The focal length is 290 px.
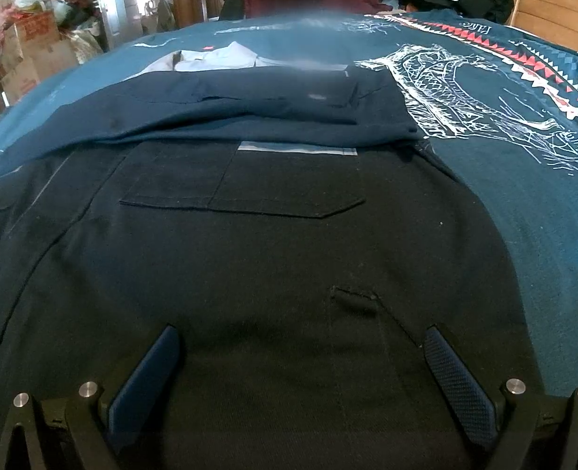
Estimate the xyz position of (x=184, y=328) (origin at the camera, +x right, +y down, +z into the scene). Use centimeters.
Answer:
(-3.9, 3.4, 9.8)

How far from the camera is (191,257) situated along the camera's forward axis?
0.395 ft

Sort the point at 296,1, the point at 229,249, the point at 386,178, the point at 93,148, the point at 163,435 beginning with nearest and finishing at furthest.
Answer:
the point at 163,435 → the point at 229,249 → the point at 386,178 → the point at 93,148 → the point at 296,1

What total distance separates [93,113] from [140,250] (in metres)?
0.208

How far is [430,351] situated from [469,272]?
0.046 m

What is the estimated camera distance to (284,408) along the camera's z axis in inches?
3.01

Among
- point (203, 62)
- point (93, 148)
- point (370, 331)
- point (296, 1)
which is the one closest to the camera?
point (370, 331)

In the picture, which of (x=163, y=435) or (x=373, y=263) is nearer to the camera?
(x=163, y=435)

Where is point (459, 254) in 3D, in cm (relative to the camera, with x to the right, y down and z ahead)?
(7.6, 0.8, 11.3)

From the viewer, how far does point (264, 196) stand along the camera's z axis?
0.478ft

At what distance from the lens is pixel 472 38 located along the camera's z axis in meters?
0.501

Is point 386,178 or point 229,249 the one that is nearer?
point 229,249

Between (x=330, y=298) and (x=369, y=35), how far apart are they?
1.843 feet

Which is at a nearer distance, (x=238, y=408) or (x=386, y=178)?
(x=238, y=408)

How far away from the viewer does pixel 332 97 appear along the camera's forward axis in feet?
0.720

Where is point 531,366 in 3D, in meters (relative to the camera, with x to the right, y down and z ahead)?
(0.092, 0.050, 0.073)

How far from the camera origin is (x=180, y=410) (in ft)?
0.243

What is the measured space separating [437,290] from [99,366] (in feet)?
0.446

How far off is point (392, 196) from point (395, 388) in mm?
97

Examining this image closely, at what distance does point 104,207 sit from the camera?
0.489 ft

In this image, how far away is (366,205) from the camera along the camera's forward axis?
0.139m

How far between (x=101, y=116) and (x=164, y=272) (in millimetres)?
210

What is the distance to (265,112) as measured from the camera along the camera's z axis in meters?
0.203
